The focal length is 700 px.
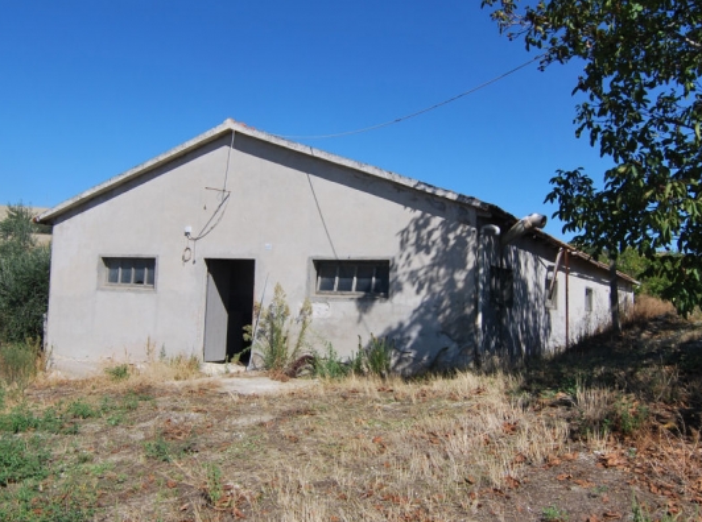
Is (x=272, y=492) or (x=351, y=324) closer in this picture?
(x=272, y=492)

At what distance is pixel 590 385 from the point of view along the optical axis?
8.36 meters

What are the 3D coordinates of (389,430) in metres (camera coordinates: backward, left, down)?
(-7.67, -0.43, 1.85)

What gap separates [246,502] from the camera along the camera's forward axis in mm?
5596

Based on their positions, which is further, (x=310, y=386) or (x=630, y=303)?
(x=630, y=303)

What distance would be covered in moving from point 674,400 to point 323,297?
6.51m

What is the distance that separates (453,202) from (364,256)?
5.97 ft

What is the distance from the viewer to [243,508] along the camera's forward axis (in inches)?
216

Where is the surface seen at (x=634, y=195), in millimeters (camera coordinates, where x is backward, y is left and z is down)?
(-6819, -2772, -641)

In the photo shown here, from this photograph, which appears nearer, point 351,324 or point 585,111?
point 585,111

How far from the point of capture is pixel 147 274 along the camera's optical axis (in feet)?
47.4

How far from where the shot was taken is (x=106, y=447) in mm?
7595

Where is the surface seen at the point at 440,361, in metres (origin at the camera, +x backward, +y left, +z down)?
(-11.51, -1.46, 1.66)

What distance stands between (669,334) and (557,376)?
5.08 metres

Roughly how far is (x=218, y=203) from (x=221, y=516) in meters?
9.03

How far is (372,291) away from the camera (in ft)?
40.4

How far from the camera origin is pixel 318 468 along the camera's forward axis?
637cm

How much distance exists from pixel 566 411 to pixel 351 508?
3.15 meters

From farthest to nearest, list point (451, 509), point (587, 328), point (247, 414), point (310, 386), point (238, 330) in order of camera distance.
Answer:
point (587, 328), point (238, 330), point (310, 386), point (247, 414), point (451, 509)

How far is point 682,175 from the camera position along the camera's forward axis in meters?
6.86

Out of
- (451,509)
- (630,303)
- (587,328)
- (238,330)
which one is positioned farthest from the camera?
(630,303)

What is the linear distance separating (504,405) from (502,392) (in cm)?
96

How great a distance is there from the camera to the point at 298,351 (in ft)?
41.4
